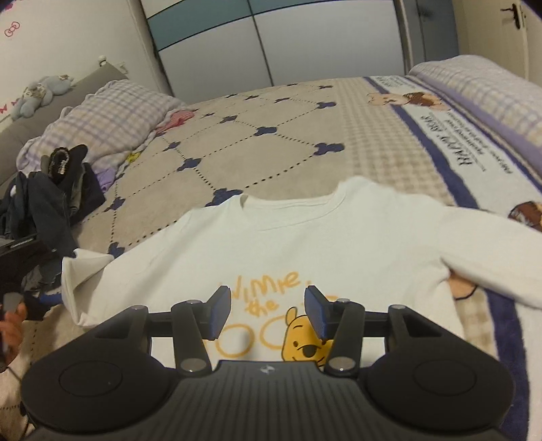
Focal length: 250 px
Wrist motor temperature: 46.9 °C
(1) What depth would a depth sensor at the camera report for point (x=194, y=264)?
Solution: roughly 28.0 centimeters
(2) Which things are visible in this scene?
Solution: The scene shows a white shirt with a printed design, a bed with a patterned sheet, pillows, a soft toy, dark items at the left, a cabinet and a black gripper.
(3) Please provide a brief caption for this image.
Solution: A white long-sleeved shirt on a bed
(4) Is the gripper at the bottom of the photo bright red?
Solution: No, the gripper at the bottom of the photo is black.
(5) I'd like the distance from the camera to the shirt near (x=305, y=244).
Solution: roughly 26.1 centimeters
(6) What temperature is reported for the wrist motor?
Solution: The wrist motor temperature is reported as 46.9 °C.
